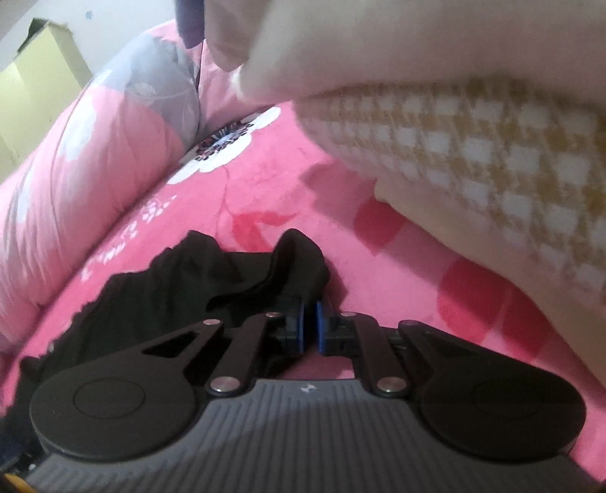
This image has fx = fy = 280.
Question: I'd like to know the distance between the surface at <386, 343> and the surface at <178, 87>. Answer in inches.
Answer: About 19.5 in apart.

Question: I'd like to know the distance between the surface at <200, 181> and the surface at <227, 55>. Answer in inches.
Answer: About 10.1 in apart.

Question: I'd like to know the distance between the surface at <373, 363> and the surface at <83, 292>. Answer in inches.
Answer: About 16.0 in apart.

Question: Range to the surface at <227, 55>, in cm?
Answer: Maybe 13.6 cm.

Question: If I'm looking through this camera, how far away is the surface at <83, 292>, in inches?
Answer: Close to 11.7 in.

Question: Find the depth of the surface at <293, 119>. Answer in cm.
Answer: Somewhere near 39.8 cm.

